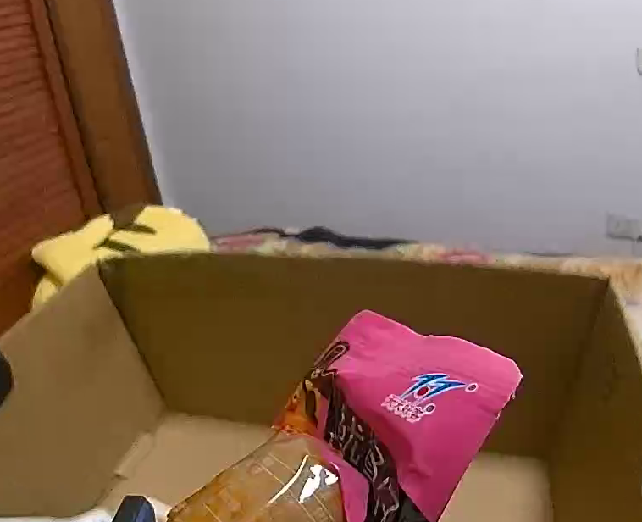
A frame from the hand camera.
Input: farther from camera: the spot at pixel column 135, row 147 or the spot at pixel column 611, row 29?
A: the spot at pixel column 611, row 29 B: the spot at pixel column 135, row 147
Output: B
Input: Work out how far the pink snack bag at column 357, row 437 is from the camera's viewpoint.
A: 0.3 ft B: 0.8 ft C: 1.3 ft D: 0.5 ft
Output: A
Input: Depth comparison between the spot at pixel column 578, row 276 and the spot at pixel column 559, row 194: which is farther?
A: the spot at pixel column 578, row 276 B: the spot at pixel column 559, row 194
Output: B
